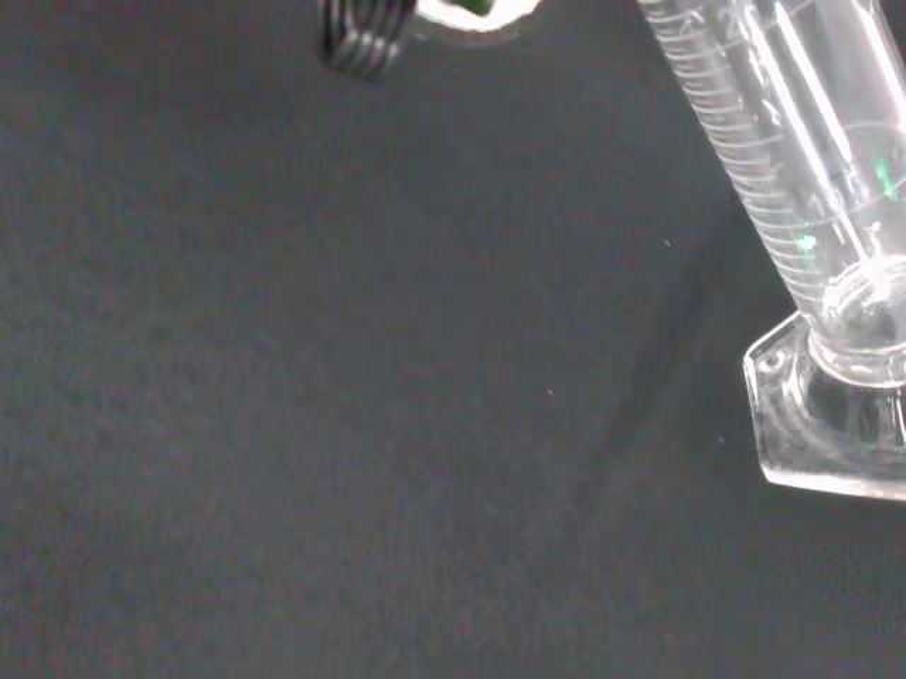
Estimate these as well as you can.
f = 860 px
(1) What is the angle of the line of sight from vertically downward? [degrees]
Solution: 20
